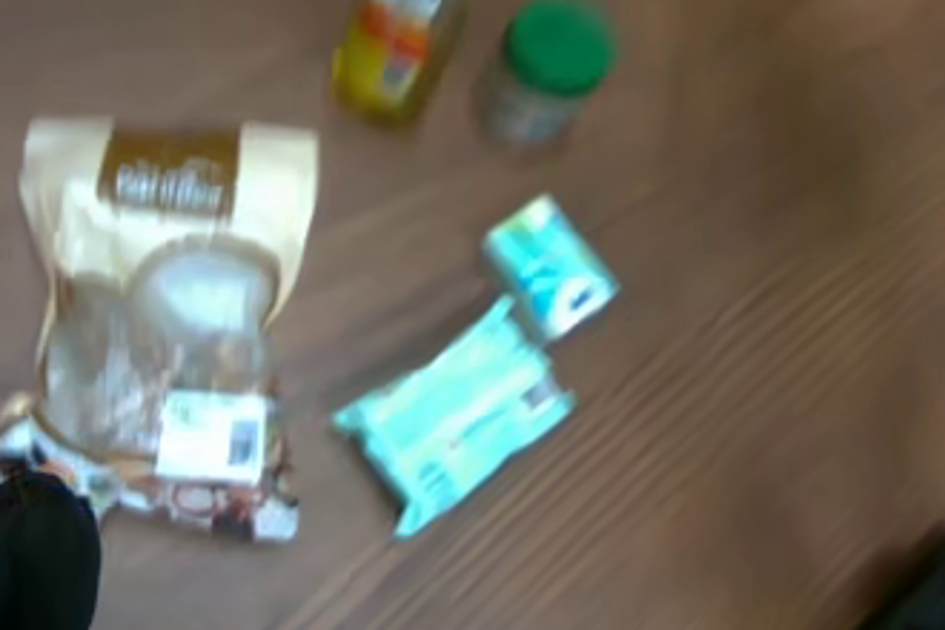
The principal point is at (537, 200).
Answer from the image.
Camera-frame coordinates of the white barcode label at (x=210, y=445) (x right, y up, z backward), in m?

(-0.156, -0.118, -0.447)

